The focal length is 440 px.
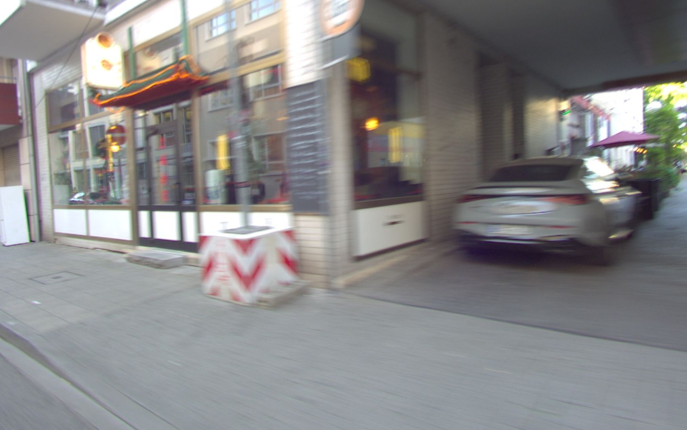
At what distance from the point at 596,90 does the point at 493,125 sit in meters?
6.87

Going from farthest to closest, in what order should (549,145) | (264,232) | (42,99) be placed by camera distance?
1. (549,145)
2. (42,99)
3. (264,232)

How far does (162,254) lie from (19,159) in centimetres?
842

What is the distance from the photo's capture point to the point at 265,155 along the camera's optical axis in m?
6.23

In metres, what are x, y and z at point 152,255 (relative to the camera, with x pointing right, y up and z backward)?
(-3.29, -0.68, -7.49)

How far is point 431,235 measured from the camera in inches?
280

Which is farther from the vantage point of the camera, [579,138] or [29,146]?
[579,138]

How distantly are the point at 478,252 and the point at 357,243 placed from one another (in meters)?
2.16

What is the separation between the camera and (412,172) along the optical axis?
7206mm

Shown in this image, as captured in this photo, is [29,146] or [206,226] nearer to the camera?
[206,226]

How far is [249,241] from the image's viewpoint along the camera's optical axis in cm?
476

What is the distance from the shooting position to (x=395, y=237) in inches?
246

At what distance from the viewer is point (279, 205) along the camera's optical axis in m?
5.75

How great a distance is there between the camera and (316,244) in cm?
537

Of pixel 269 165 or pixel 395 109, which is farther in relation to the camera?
pixel 395 109

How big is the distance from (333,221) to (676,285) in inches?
142

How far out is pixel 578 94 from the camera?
15223 mm

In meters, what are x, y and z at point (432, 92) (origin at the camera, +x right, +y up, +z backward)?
(1.44, 1.92, -7.14)

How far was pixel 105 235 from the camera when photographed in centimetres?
892

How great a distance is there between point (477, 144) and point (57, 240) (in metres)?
9.97

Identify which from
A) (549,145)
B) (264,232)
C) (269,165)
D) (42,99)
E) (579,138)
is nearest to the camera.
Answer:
(264,232)

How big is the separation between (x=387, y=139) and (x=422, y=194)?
1004mm

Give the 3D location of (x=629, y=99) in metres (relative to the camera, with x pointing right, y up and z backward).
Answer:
(21.98, 8.62, -34.95)
